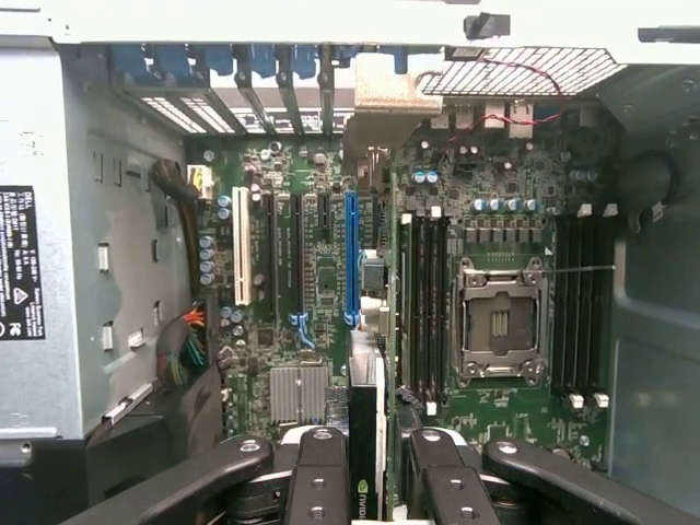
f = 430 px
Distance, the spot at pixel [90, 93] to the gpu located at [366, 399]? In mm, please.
183 mm
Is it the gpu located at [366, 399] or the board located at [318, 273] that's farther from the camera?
the board
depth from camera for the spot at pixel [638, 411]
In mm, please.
315 mm
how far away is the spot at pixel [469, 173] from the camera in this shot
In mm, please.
327 mm
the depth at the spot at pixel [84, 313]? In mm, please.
188 mm
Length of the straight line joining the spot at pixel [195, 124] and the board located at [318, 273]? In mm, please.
135 mm
